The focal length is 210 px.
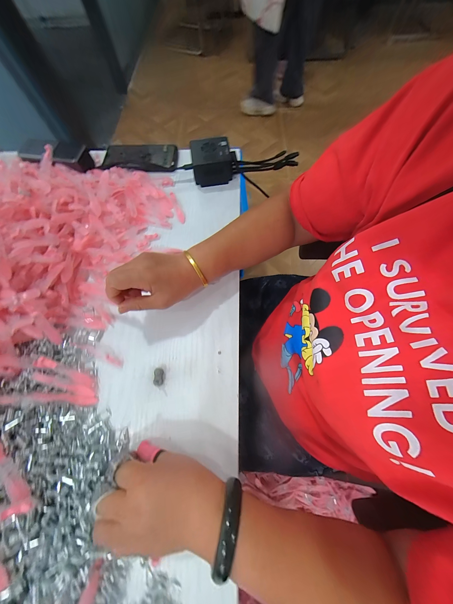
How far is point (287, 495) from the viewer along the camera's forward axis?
22.18 inches

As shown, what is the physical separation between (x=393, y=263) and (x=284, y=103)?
206.3 centimetres

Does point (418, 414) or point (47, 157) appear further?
point (47, 157)

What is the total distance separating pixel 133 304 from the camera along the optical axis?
0.910 ft

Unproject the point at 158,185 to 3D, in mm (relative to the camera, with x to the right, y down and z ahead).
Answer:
(-140, -239, 436)

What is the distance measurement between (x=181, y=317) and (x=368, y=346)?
0.250 meters

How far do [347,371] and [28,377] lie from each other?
1.311 feet

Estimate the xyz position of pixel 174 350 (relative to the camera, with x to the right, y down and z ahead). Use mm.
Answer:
(-79, 74, 320)

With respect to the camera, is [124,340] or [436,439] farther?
[124,340]

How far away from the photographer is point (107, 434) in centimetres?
28.0

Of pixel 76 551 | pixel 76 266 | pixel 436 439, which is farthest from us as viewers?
pixel 76 266

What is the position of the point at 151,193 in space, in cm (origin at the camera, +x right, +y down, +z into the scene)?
(-14.9, -21.5, 42.0)

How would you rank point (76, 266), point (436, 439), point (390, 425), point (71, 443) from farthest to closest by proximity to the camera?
point (76, 266) > point (71, 443) > point (390, 425) > point (436, 439)

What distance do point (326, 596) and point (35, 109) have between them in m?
2.039

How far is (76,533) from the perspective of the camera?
22.6cm

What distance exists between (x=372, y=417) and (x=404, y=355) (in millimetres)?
65

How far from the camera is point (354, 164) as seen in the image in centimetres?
23.1

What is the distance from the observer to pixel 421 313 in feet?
0.605

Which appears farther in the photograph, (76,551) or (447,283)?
(76,551)

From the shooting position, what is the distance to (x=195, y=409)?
29.2 centimetres

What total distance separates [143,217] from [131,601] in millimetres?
510

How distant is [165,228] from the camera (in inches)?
15.88

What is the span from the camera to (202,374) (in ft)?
1.008
